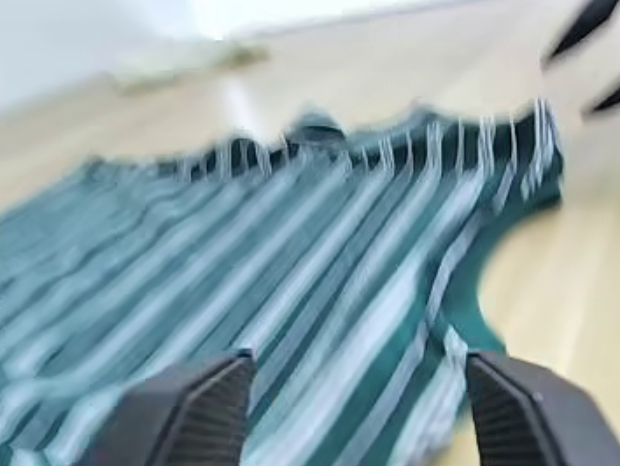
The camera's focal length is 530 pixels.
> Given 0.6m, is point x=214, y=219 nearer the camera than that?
yes
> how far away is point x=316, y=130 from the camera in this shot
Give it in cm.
about 45cm
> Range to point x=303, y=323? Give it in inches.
about 9in
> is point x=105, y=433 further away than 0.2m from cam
no
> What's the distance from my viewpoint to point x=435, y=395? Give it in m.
about 0.18m
